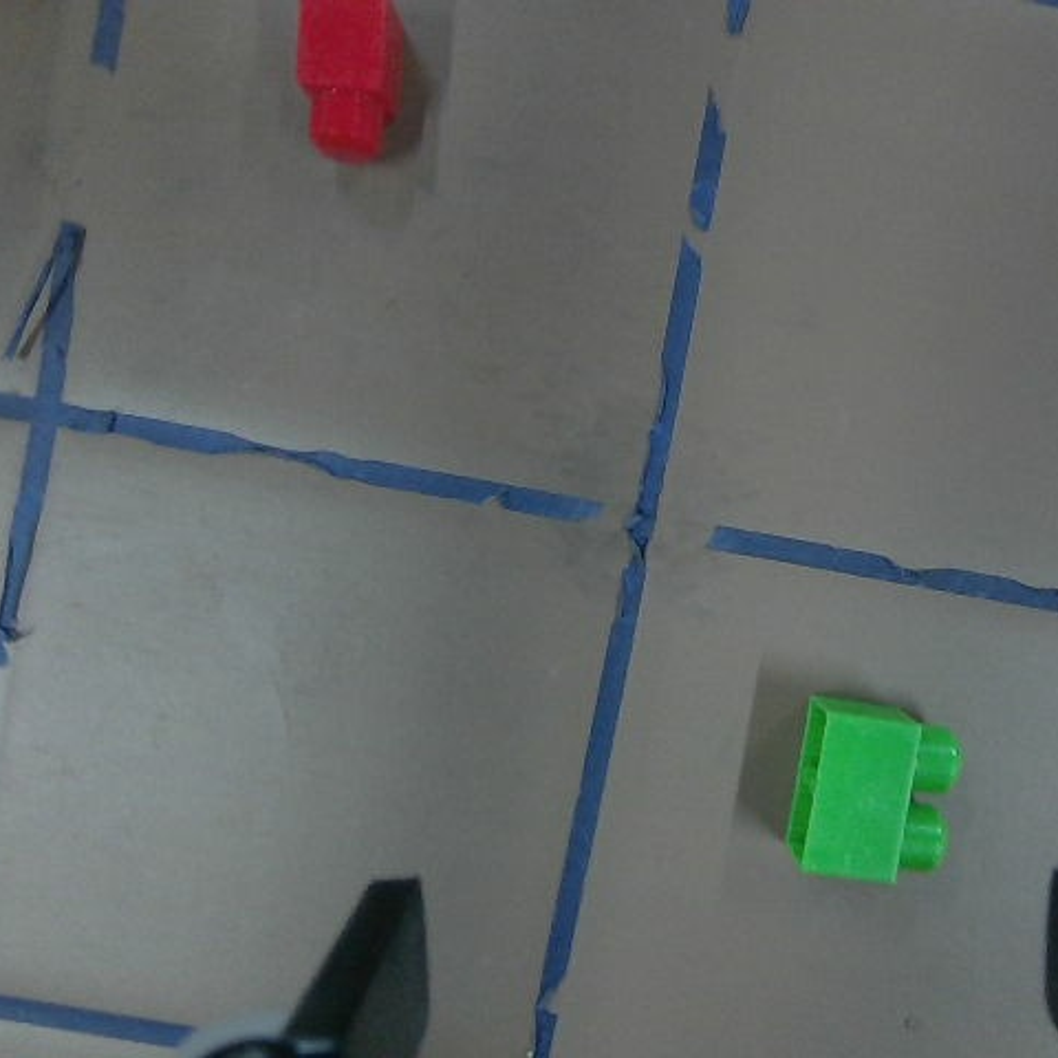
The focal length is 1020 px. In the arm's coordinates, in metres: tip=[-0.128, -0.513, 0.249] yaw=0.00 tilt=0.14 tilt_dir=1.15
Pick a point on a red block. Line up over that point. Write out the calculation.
Red block: pixel (349, 38)
Spot straight below the gripper: (654, 693)
Gap right in the picture ≈ -0.107 m
Gap up in the picture ≈ 0.242 m
Picture right, in the arm's axes = (cos(yaw), sin(yaw)) = (cos(0.00), sin(0.00)) = (1.000, 0.000)
Picture up, in the arm's axes = (-sin(yaw), cos(yaw)) = (0.000, 1.000)
Move = gap right × picture right + gap up × picture up = -0.107 × (1.000, 0.000) + 0.242 × (0.000, 1.000) = (-0.107, 0.242) m
Target = tip + move = (-0.128, -0.513) + (-0.107, 0.242) = (-0.235, -0.271) m
Distance to move = √((-0.107)² + 0.242²) = 0.265 m
Already lined up (within 0.02 m)? 0.265 ≥ 0.02, so no
